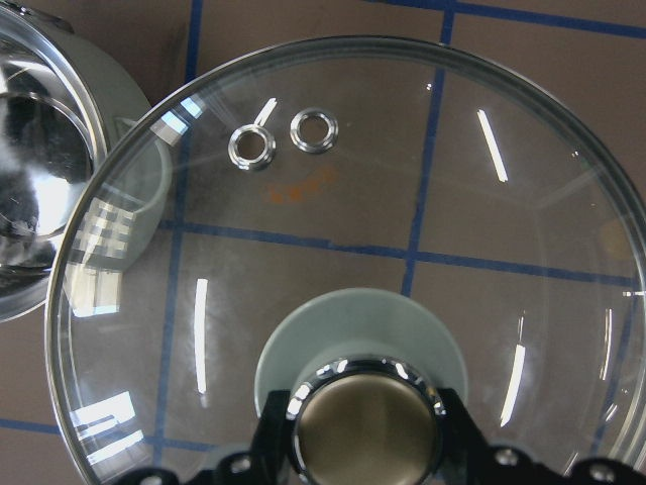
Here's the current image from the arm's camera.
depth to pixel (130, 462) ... 20 cm
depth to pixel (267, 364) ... 14 cm
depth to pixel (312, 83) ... 18 cm
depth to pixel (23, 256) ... 42 cm
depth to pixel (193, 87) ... 17 cm
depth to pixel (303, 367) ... 14 cm
